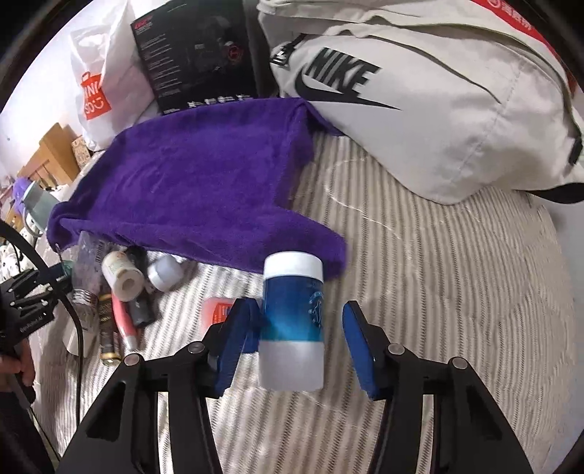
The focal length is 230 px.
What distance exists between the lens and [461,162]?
128mm

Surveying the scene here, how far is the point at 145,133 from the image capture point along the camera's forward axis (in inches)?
10.69

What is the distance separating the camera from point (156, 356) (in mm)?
131

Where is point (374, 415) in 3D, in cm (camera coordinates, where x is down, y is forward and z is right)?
(10.4, 10.5, 4.8)

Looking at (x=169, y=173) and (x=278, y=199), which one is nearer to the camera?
(x=278, y=199)

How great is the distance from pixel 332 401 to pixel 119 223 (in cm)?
21.4

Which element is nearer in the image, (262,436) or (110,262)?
(262,436)

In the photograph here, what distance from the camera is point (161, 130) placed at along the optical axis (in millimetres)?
269

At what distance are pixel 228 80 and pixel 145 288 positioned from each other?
0.317 metres

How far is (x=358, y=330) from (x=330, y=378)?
5.6cm

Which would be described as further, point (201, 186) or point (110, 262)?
point (201, 186)

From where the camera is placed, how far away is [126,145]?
10.70 inches

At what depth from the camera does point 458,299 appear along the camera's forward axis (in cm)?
13.6

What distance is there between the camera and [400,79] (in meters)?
0.122

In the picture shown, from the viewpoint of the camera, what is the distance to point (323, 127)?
0.237 m

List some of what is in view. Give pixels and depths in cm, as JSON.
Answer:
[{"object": "grey Nike bag", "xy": [438, 109], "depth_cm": 11.2}]

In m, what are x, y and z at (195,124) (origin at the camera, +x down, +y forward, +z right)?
(-0.176, 0.262, -0.145)

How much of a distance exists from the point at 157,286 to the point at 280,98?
9.62 inches
